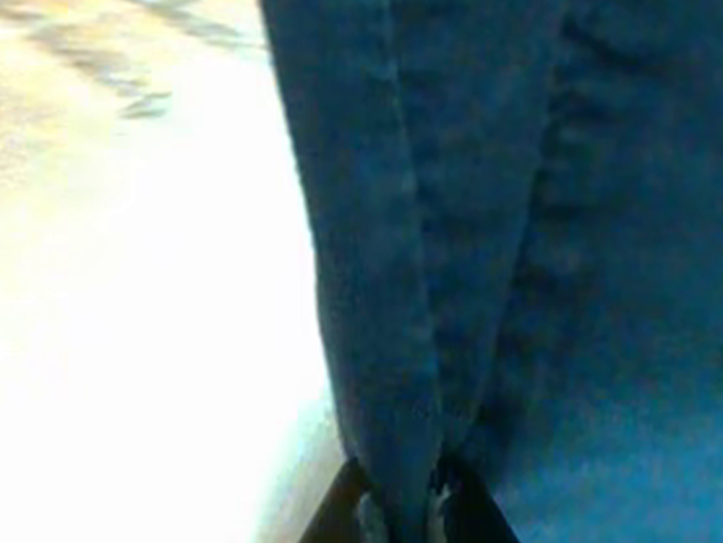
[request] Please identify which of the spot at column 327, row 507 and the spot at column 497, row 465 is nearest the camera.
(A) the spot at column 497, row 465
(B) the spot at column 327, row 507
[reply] (B) the spot at column 327, row 507
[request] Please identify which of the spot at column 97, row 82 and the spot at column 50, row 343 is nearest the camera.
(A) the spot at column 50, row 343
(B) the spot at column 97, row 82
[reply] (B) the spot at column 97, row 82
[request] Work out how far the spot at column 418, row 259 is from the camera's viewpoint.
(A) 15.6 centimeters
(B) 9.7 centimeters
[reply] (A) 15.6 centimeters
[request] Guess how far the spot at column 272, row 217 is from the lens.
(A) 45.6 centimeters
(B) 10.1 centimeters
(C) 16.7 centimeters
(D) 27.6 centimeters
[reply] (C) 16.7 centimeters
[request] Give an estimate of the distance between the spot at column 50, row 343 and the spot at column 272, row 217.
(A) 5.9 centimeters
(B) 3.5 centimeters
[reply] (A) 5.9 centimeters
